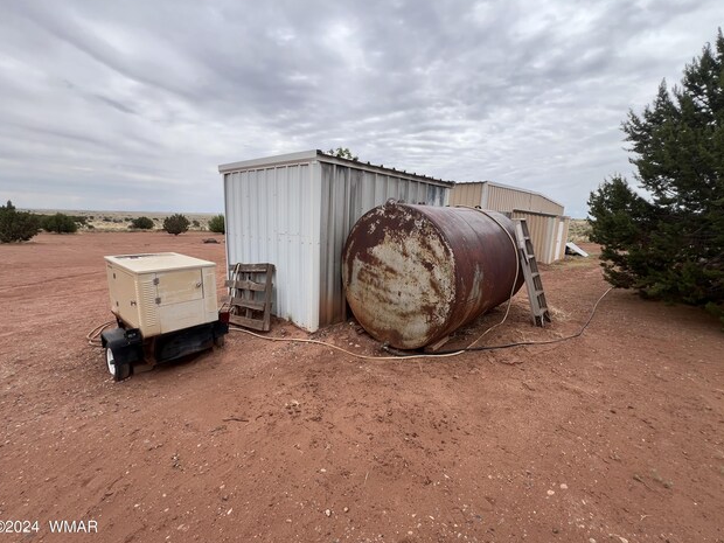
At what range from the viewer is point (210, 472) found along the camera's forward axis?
2.62 metres

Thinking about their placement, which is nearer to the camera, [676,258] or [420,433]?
[420,433]

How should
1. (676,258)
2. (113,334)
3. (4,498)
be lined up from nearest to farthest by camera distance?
(4,498) → (113,334) → (676,258)

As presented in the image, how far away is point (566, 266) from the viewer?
14.1 m

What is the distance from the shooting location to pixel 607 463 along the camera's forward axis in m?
2.72

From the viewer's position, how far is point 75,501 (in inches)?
93.5

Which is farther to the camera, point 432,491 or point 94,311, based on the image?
point 94,311

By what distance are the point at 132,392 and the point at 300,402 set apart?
197 cm

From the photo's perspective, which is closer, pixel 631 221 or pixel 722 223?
pixel 722 223

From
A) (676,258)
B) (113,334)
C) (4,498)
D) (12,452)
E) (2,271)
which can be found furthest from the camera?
(2,271)

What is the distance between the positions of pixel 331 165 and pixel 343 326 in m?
2.62

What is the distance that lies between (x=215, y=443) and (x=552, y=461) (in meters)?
2.86

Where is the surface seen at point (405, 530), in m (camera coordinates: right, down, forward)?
(0.28, 1.65, 2.13)

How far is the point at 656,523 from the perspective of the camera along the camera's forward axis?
7.14 ft

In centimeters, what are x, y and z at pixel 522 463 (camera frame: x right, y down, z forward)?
(131, 156, 272)

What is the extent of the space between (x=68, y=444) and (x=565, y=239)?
19768 mm

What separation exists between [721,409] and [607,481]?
2.12 m

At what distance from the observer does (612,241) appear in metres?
7.44

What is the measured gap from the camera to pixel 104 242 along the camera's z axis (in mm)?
21242

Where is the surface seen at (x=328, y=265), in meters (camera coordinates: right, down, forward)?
(-0.54, -0.10, 5.50)

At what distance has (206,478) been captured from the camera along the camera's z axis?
8.41 feet

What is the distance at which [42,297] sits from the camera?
7869mm

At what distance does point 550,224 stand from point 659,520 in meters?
14.9
